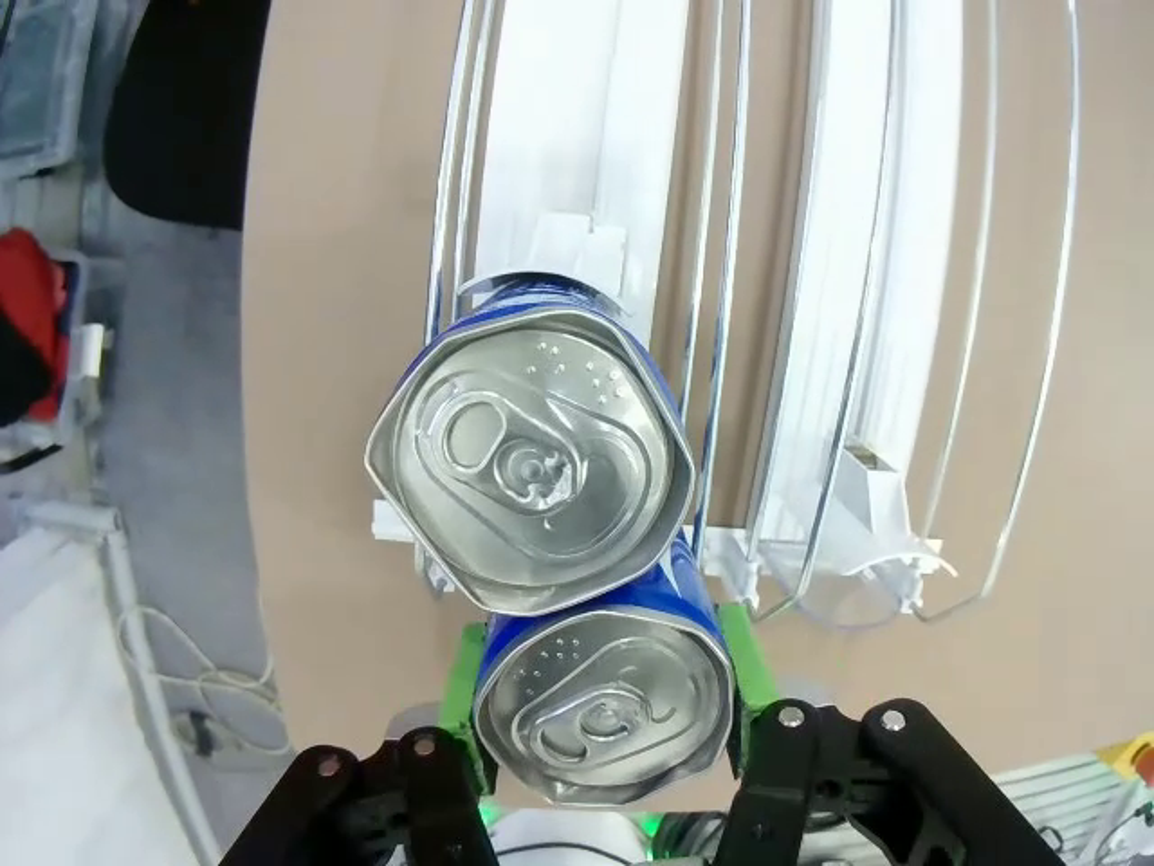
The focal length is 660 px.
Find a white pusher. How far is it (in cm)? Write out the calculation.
Position in the image: (581, 244)
Endpoints: (534, 234), (623, 265)
Size in the image = sqrt((623 - 534)**2 + (265 - 234)**2) = 94 px
Physical size ~ 3.2 cm
Depth = focal length * physical size / size in the image = 660 * 3.2 / 94 = 22.5 cm
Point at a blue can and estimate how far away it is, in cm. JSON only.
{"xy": [606, 726], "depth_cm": 11.4}
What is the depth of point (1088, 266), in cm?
23.1
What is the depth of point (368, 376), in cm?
24.1
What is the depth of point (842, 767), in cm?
9.2
